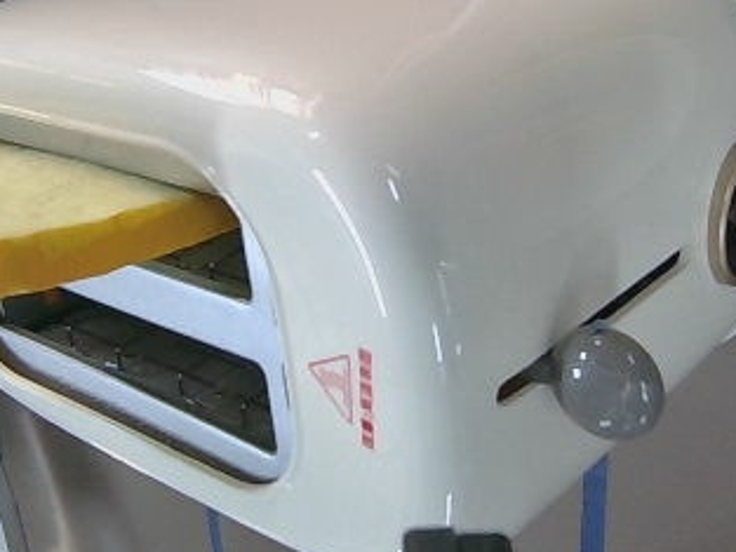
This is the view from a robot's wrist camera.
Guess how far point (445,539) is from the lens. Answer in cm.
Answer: ~15.6 centimetres
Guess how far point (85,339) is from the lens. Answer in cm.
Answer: ~32.9 centimetres
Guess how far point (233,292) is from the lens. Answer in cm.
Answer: ~25.5 centimetres
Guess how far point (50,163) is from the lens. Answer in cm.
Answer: ~27.0 centimetres
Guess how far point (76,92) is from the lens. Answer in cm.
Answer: ~25.5 centimetres
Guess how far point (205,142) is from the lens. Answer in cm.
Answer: ~22.7 centimetres
